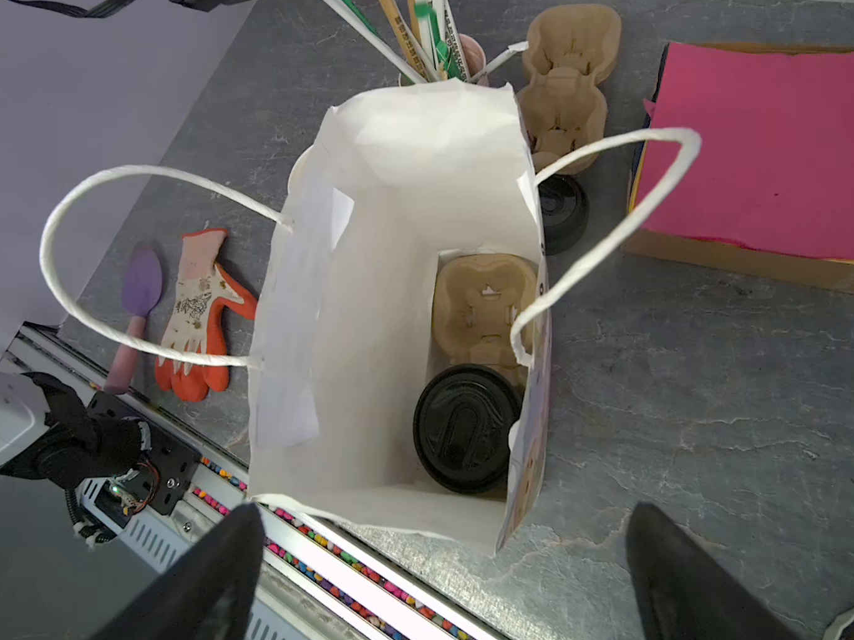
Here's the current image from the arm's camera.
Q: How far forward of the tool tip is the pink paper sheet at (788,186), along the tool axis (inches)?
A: Something like 12.5 in.
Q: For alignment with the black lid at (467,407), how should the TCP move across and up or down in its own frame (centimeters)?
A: Move 1.9 cm right and 12.9 cm down.
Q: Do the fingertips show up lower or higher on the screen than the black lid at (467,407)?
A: The fingertips are lower in the photo.
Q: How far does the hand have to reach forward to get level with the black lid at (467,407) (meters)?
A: About 0.188 m along the axis.
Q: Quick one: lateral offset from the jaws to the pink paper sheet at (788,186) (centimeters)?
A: Something like 31.0 cm right.
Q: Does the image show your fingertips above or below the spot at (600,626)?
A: The fingertips appear above the spot at (600,626) in the image.
